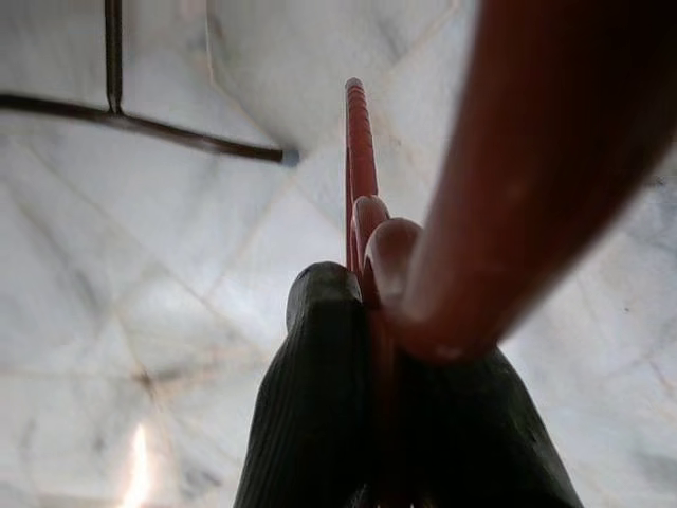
Please report the distance between the lens and the spot at column 656, row 258.
[a] 562 mm
[b] 865 mm
Answer: a
Work out how far the spot at column 252, row 291 is from the spot at column 175, row 372.
[a] 130 mm
[b] 242 mm
Answer: b
Find which of the spot at column 145, row 452 and the spot at column 252, row 291 lies farther from the camera.
[a] the spot at column 252, row 291
[b] the spot at column 145, row 452
Answer: b
Find the depth of the spot at column 611, row 119.
[a] 90 mm
[b] 196 mm
[c] 41 mm
[d] 429 mm
Answer: a
